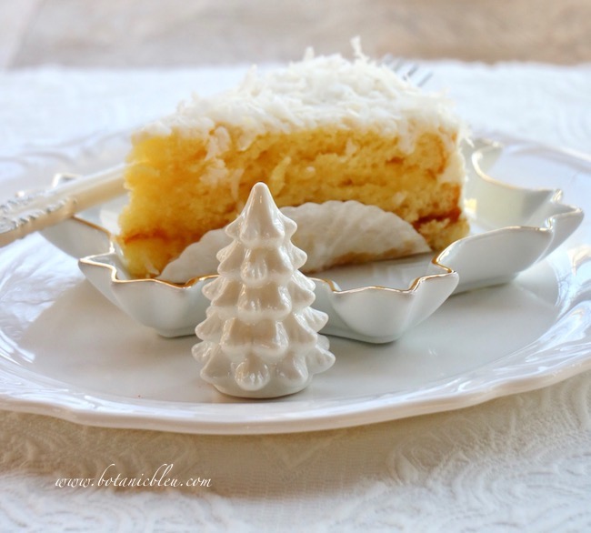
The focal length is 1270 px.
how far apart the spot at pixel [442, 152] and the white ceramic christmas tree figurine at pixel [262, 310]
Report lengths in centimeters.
Roughly 12.2 centimeters in a straight line.

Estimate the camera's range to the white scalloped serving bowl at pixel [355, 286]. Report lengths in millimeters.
Estimated at 461 millimeters.

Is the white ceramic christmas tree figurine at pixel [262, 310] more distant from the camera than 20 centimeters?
yes

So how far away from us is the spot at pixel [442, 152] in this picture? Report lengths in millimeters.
Maybe 468 millimeters.

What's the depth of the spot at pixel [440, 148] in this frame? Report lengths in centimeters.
46.7 centimeters.

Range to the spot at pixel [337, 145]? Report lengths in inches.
It's about 18.1 inches away.

